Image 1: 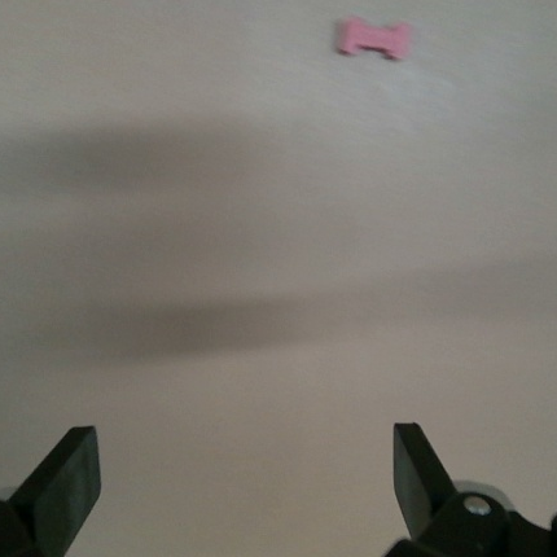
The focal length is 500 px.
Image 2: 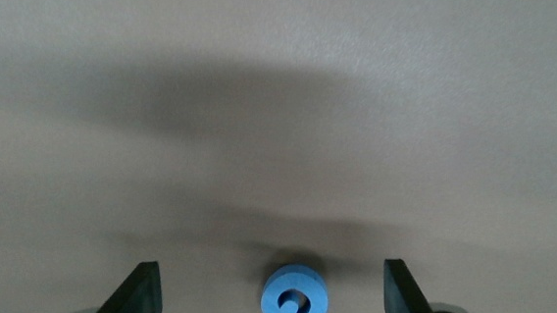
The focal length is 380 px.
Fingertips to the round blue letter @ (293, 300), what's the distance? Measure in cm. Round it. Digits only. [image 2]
3

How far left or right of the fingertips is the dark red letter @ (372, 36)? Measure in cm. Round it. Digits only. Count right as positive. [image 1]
+6

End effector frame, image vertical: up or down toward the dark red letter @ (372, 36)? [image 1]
up

